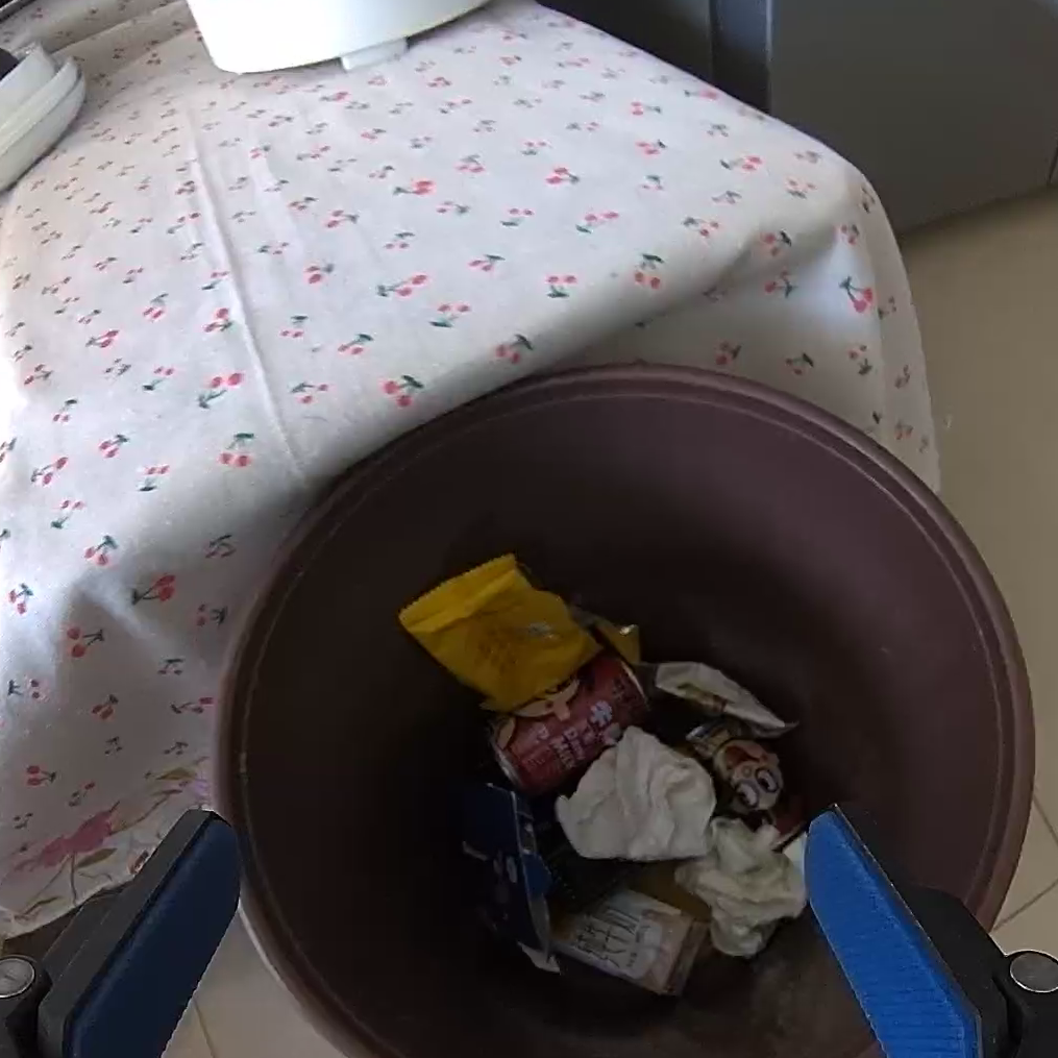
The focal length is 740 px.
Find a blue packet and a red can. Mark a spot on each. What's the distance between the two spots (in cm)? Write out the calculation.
Blue packet: pixel (499, 854), depth ≈ 38.5 cm
Red can: pixel (568, 726), depth ≈ 40.5 cm
Offset across the image ≈ 7.8 cm
Depth offset = 40.5 − 38.5 = 2.0 cm
Straight-line distance = √(offset across the image² + depth offset²) = √(7.8² + 2.0²) = 8.1 cm
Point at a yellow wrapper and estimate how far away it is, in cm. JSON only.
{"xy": [496, 631], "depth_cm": 35.9}
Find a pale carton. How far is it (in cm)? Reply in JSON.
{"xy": [624, 933], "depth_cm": 38.2}
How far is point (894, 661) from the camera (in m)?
0.26
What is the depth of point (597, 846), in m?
0.39
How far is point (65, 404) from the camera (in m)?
0.27
